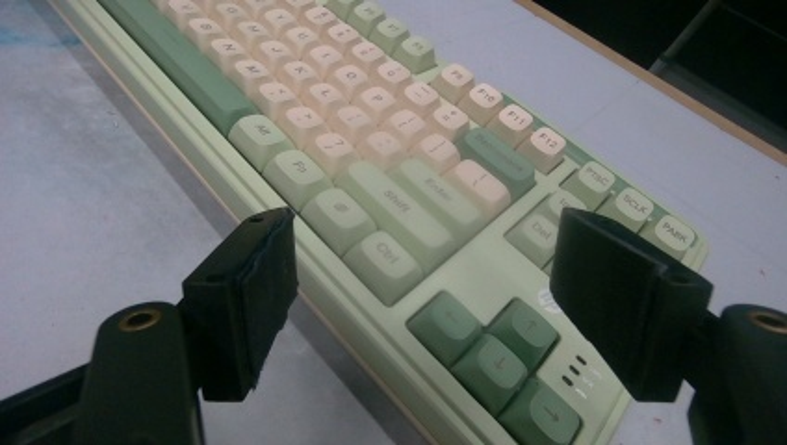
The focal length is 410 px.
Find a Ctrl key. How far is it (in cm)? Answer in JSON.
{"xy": [387, 267], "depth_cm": 13.1}
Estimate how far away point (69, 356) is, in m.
0.117
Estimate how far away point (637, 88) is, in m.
0.352
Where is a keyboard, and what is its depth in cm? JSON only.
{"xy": [312, 106], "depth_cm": 17.7}
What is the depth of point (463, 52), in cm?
31.1
